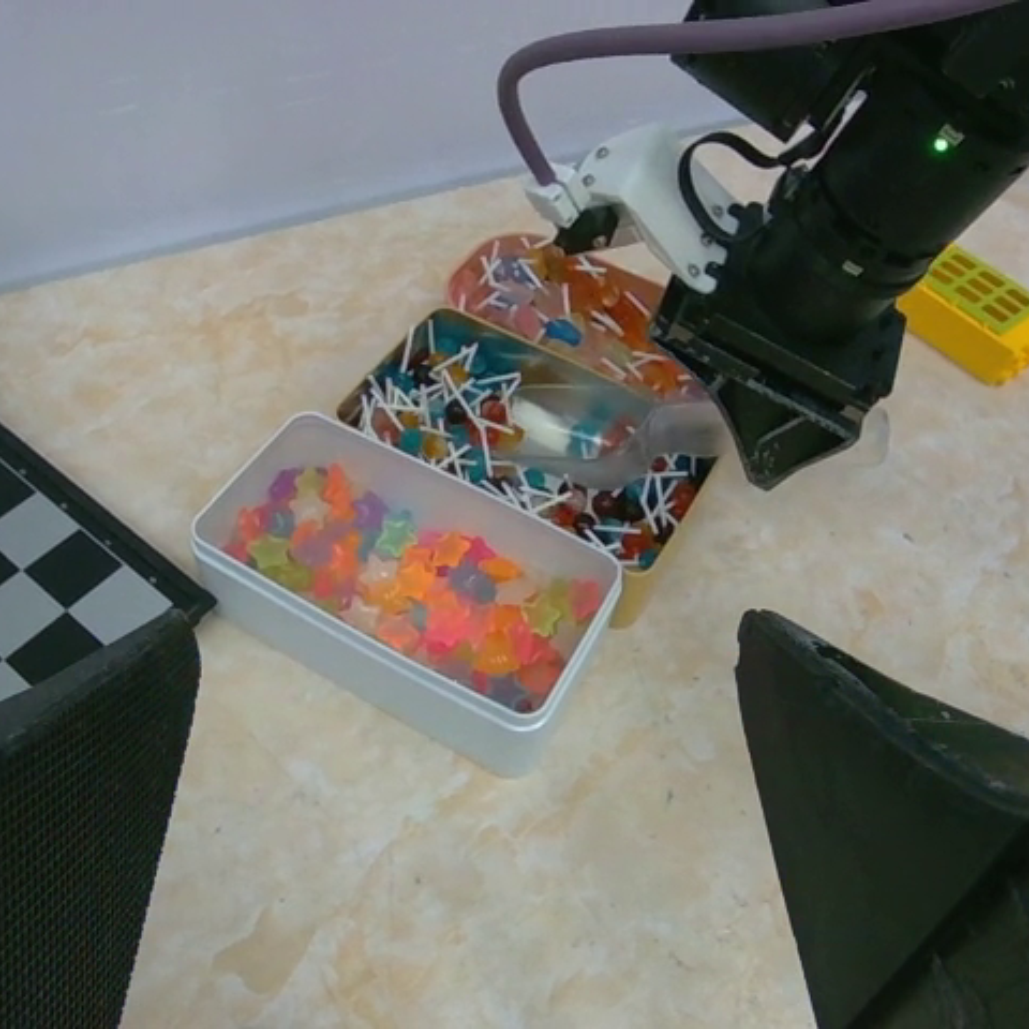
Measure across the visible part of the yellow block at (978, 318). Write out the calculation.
Physical size ≈ 7.1 cm
Edges: (950, 359), (1008, 277)
Size in pixels = sqrt((1008 - 950)^2 + (359 - 277)^2) = 100 px
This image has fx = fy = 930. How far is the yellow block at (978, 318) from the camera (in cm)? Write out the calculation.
Depth = focal length * physical size / size in pixels = 930 * 7.1 / 100 = 66.0 cm
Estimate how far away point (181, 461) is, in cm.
53.2
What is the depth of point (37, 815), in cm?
9.2
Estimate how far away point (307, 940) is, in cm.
38.3
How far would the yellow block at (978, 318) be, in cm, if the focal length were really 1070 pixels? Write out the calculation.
Depth = focal length * physical size / size in pixels = 1070 * 7.1 / 100 = 76.0 cm
